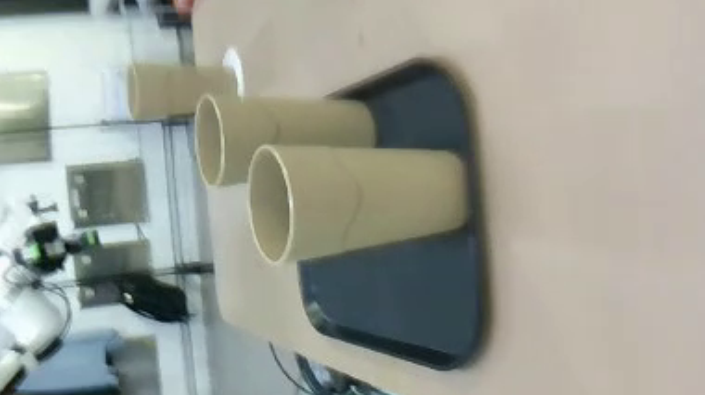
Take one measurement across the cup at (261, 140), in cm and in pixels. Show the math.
Actual size ≈ 17.0 cm
Edges: (195, 140), (373, 140)
Size in the image = 373 − 195 = 178 px
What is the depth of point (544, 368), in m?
0.451
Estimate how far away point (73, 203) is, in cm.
421.8
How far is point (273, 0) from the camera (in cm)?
81.8
